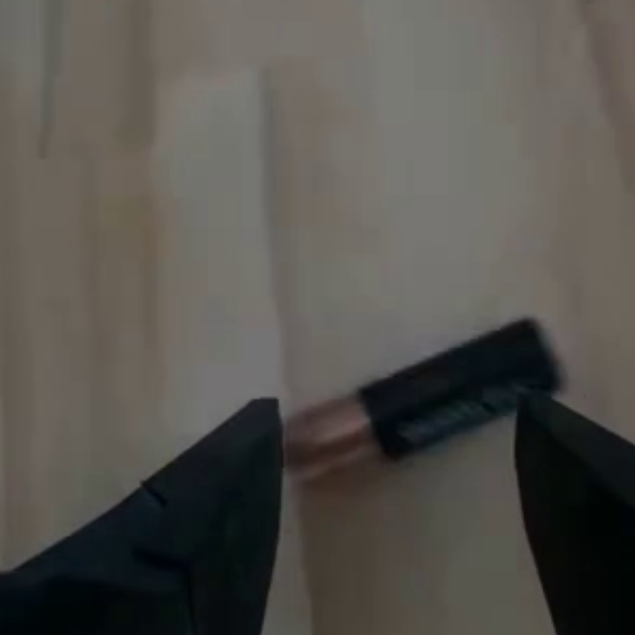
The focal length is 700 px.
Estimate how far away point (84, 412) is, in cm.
13.7
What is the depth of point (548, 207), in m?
0.132
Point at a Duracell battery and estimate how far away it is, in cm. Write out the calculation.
Pixel: (466, 387)
Opposite edges: (402, 369), (433, 442)
Apparent size = sqrt((433 - 402)^2 + (442 - 369)^2) = 79 px
Physical size ≈ 1.4 cm
Depth = focal length * physical size / apparent size = 700 * 1.4 / 79 = 12.4 cm
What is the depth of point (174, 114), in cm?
14.9
